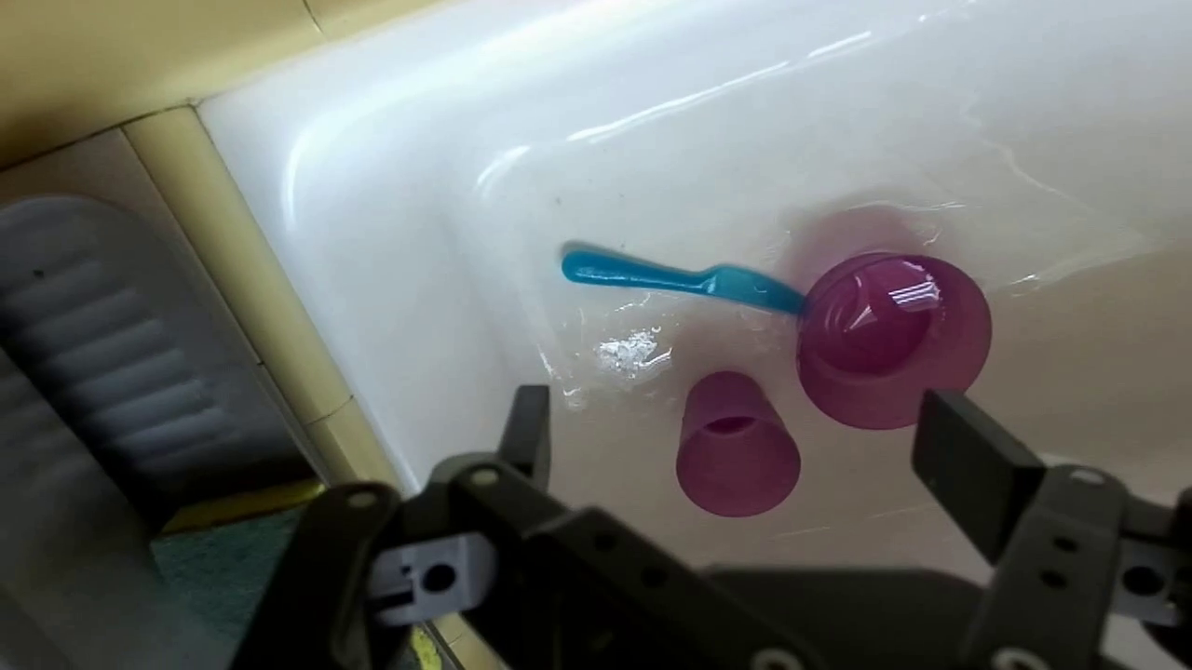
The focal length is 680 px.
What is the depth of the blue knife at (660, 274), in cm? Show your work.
Physical size ≈ 16.6 cm
Edges: (561, 259), (804, 297)
Size in pixels = √((804 − 561)² + (297 − 259)²) = 246 px
Distance from the camera = focal length × physical size ÷ size in pixels = 680 × 16.6 ÷ 246 = 45.9 cm
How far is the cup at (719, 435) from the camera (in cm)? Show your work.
Physical size ≈ 9.8 cm
Edges: (690, 389), (766, 510)
Size in pixels = √((766 − 690)² + (510 − 389)²) = 143 px
Distance from the camera = focal length × physical size ÷ size in pixels = 680 × 9.8 ÷ 143 = 46.6 cm
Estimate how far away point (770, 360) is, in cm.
48.5
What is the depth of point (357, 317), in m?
0.334
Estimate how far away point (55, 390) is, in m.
0.264
